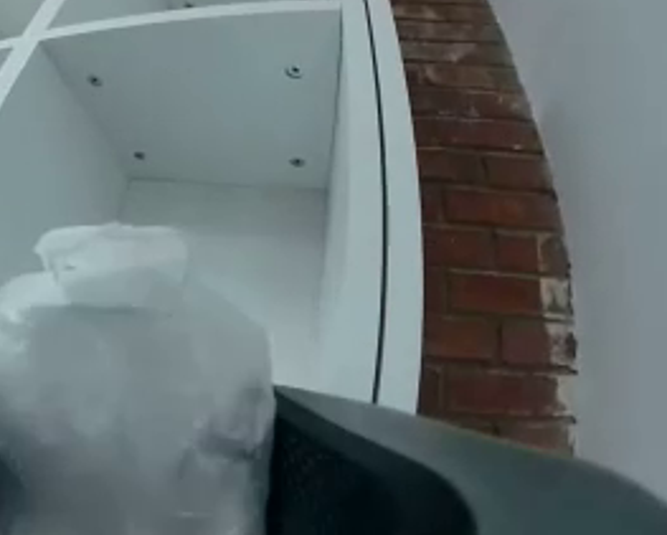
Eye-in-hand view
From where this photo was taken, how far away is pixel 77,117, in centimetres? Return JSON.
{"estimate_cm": 29.5}
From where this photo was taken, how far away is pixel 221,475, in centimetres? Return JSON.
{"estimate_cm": 7.6}
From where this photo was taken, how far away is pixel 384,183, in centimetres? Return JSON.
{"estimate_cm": 19.2}
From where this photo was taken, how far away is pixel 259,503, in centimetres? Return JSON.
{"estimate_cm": 8.4}
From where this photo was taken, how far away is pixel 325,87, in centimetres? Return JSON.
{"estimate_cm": 29.8}
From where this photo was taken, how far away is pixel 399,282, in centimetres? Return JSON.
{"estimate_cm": 17.5}
